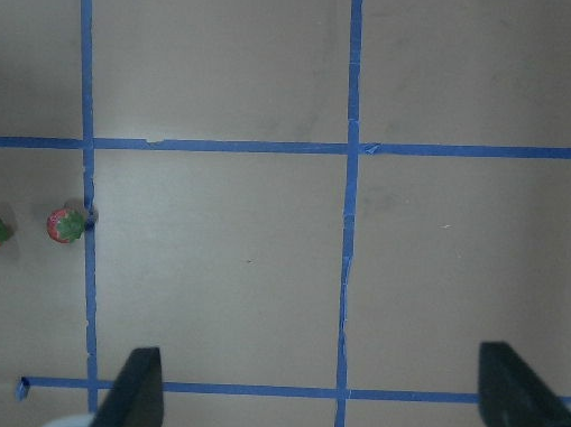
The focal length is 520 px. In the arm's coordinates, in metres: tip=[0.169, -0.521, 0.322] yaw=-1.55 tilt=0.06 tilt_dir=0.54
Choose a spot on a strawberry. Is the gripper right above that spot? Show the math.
Strawberry: at (65, 223)
Where the gripper would land: (304, 213)
Offset right in the image ≈ -0.211 m
Offset up in the image ≈ -0.002 m
Image right, in the arm's axes = (cos(yaw), sin(yaw)) = (cos(-1.55), sin(-1.55)) = (0.021, -1.000)
Image up, in the arm's axes = (-sin(yaw), cos(yaw)) = (1.000, 0.021)
Move = offset right × image right + offset up × image up = -0.211 × (0.021, -1.000) + (-0.002) × (1.000, 0.021) = (-0.006, 0.211) m
New position = tip + move = (0.169, -0.521) + (-0.006, 0.211) = (0.163, -0.310) m
Length of the move = √((-0.006)² + 0.211²) = 0.211 m
Lined up (within 0.02 m)? 0.211 ≥ 0.02, so no
